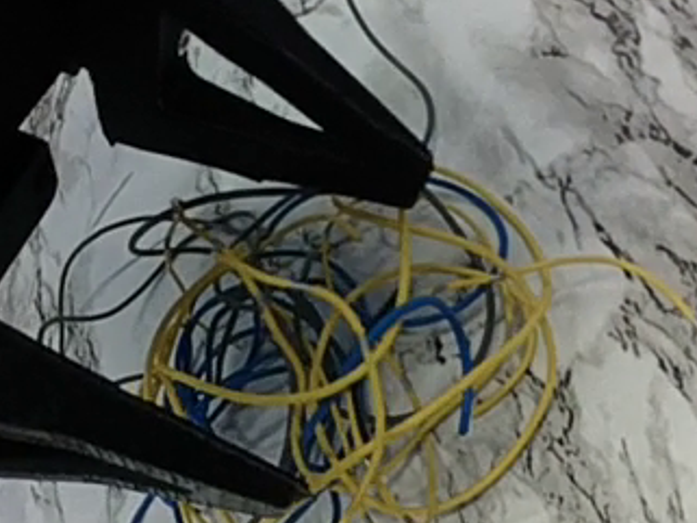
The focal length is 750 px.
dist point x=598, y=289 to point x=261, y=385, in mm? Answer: 93 mm.
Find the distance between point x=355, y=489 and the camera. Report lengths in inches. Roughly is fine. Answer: 7 in.
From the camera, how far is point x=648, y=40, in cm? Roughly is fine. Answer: 17 cm.
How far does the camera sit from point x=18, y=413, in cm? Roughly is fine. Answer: 9 cm.
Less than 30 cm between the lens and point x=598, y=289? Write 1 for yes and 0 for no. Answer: 1
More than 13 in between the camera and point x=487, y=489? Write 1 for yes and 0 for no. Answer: 0
